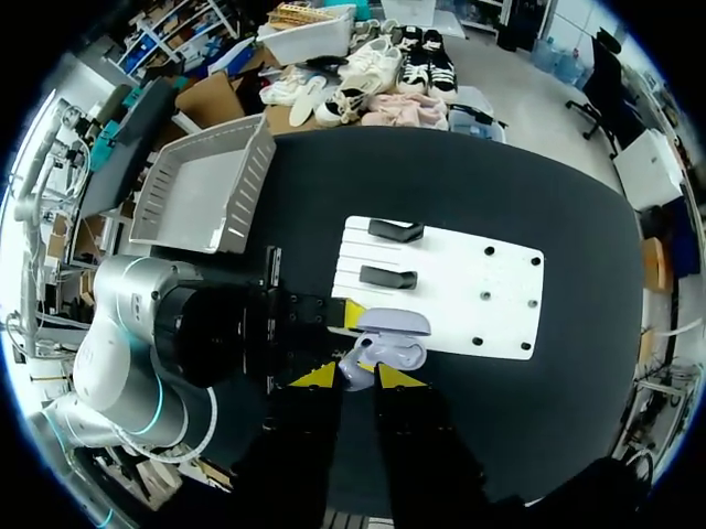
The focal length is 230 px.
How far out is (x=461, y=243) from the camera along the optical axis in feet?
0.95

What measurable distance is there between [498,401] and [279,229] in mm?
423

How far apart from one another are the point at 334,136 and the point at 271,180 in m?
0.13

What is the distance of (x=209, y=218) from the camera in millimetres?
375

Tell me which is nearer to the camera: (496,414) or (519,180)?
(496,414)

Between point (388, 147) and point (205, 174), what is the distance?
0.39 m

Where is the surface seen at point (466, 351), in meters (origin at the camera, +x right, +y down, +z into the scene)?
(0.142, 0.098, 0.271)

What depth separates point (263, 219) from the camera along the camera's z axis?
35.1 centimetres

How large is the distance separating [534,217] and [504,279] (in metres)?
0.12

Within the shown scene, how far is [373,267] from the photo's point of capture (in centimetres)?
28.0

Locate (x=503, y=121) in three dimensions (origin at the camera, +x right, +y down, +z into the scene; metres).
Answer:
(0.972, -1.037, 1.068)

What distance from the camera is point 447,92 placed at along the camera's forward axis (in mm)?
534

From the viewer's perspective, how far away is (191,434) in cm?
33.0

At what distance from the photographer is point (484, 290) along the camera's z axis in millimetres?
276

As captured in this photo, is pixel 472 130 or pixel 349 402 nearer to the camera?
pixel 349 402

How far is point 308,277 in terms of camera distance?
32.4 centimetres

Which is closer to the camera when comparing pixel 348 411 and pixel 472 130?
pixel 348 411
